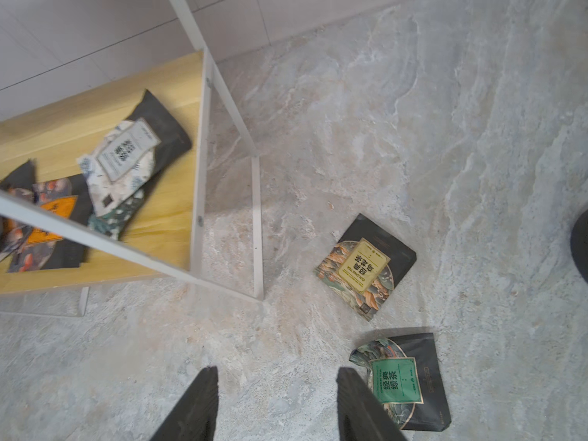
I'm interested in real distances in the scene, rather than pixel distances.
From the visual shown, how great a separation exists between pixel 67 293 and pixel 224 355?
0.299 meters

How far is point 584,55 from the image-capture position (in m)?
0.334

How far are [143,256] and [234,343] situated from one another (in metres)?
0.217

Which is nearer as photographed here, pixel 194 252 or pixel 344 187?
pixel 194 252

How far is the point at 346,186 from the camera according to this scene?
34.5cm

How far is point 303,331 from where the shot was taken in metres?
0.294

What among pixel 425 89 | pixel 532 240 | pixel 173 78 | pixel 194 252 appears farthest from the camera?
pixel 425 89

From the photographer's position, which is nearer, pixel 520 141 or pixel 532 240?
pixel 532 240

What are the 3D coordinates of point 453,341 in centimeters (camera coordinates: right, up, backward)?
(15.4, -11.0, -26.1)

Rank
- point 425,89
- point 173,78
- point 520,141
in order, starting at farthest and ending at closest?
1. point 425,89
2. point 520,141
3. point 173,78

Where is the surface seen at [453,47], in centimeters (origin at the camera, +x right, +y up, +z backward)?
(21.7, 22.0, -38.1)

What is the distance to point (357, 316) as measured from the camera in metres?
0.289

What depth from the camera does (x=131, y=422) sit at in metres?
0.300

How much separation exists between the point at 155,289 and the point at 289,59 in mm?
405

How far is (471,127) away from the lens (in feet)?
1.098

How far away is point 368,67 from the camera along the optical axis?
405 millimetres

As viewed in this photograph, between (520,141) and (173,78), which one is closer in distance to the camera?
(173,78)

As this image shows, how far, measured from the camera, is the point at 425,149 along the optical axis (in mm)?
338

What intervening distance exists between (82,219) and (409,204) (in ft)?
1.079

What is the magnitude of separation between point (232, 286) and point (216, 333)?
0.056 m

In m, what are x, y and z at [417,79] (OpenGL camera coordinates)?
(0.168, 0.179, -0.377)

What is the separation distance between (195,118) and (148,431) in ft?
1.105

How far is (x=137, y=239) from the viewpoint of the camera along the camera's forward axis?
189 mm
